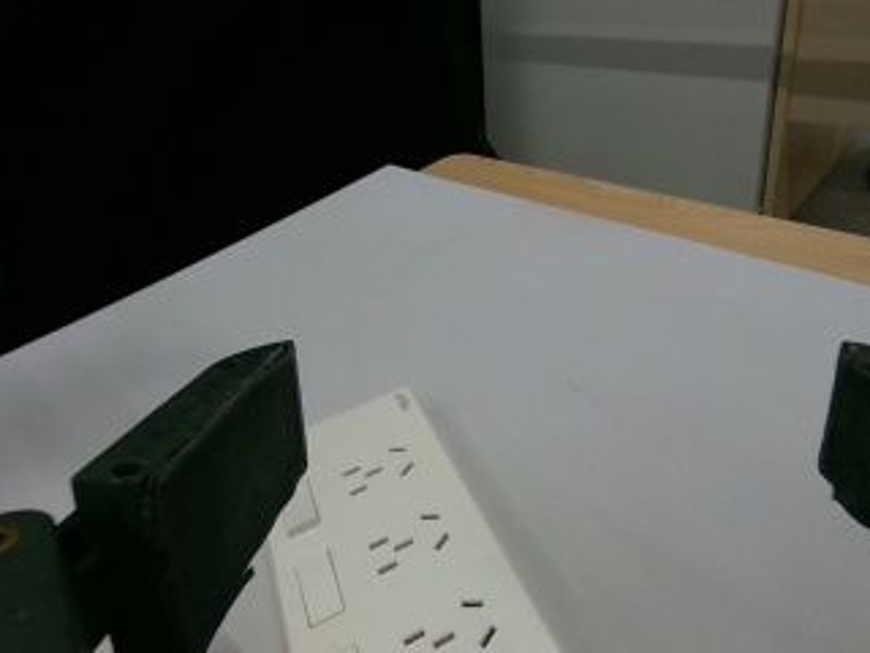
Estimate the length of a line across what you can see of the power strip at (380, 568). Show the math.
True span: about 8.3 cm
Edges: (286, 622), (480, 512)
Span in the image = sqrt((480 - 286)^2 + (622 - 512)^2) = 223 px
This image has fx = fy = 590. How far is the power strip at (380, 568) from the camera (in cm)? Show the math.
Distance = focal length * true span / span in the image = 590 * 8.3 / 223 = 22.0 cm
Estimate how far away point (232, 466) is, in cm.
7.3
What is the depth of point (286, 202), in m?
1.188
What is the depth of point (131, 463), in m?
0.062
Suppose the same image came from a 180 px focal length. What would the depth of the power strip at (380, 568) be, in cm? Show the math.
Distance = focal length * true span / span in the image = 180 * 8.3 / 223 = 6.7 cm
